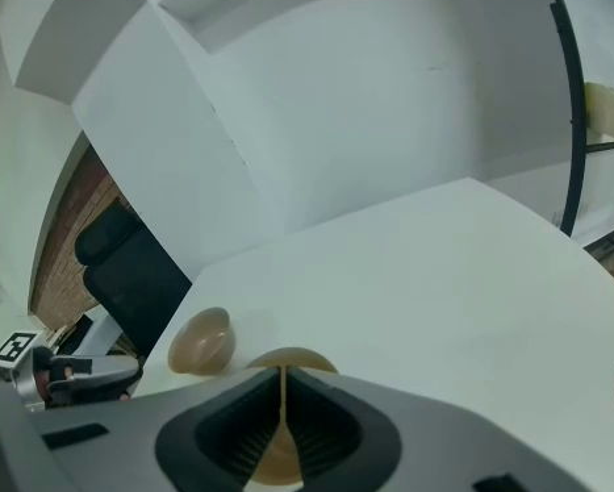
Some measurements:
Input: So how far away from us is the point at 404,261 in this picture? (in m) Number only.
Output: 0.295
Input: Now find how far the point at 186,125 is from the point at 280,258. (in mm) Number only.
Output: 379
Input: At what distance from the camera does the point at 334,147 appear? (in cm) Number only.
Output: 55.7
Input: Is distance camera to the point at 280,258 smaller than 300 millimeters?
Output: No
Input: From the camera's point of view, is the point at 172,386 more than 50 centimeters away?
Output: No
